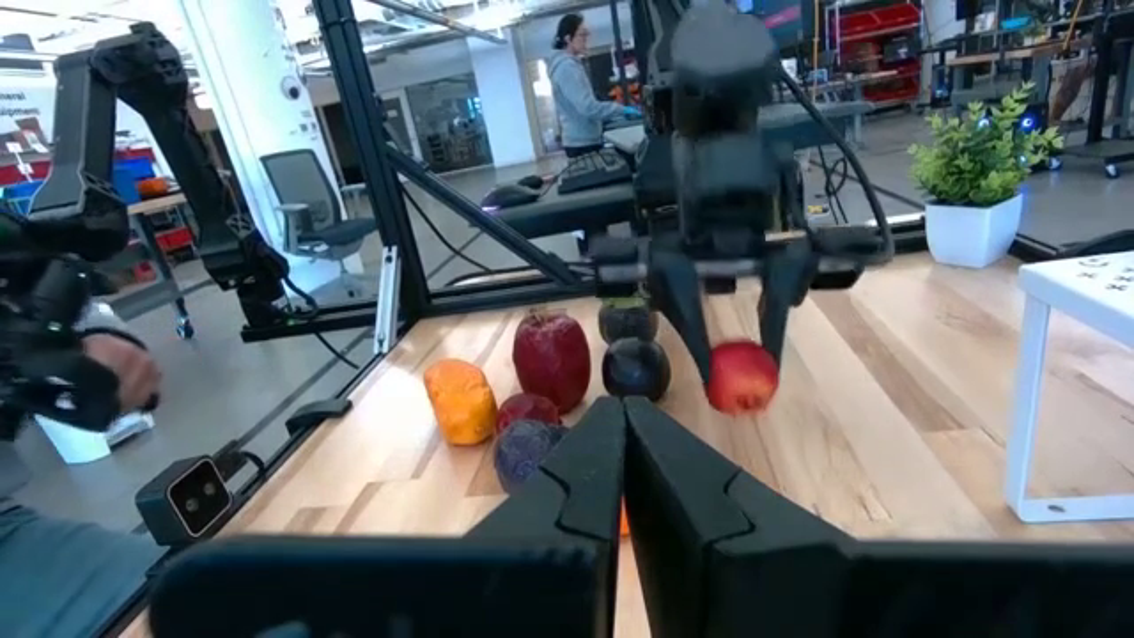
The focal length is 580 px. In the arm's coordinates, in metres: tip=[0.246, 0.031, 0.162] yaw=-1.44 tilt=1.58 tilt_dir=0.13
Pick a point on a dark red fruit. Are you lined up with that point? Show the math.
Dark red fruit: pixel (550, 346)
Going straight down, the gripper lands: below the image
Error right in the image ≈ -0.047 m
Error up in the image ≈ 0.327 m
Image right, in the arm's axes = (cos(yaw), sin(yaw)) = (cos(-1.44), sin(-1.44)) = (0.130, -0.991)
Image up, in the arm's axes = (-sin(yaw), cos(yaw)) = (0.991, 0.130)
Move = error right · image right + error up · image up = -0.047 · (0.130, -0.991) + 0.327 · (0.991, 0.130) = (0.318, 0.089) m
Target = tip + move = (0.246, 0.031) + (0.318, 0.089) = (0.564, 0.120) m
Length of the move = √(0.318² + 0.089²) = 0.330 m
Lined up (within 0.02 m)? 0.330 ≥ 0.02, so no
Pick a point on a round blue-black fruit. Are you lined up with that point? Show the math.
Round blue-black fruit: pixel (528, 440)
Going straight down, the gripper lands: below the image
Error right in the image ≈ -0.062 m
Error up in the image ≈ 0.225 m
Image right, in the arm's axes = (cos(yaw), sin(yaw)) = (cos(-1.44), sin(-1.44)) = (0.130, -0.991)
Image up, in the arm's axes = (-sin(yaw), cos(yaw)) = (0.991, 0.130)
Move = error right · image right + error up · image up = -0.062 · (0.130, -0.991) + 0.225 · (0.991, 0.130) = (0.215, 0.091) m
Target = tip + move = (0.246, 0.031) + (0.215, 0.091) = (0.461, 0.122) m
Length of the move = √(0.215² + 0.091²) = 0.233 m
Lined up (within 0.02 m)? 0.233 ≥ 0.02, so no
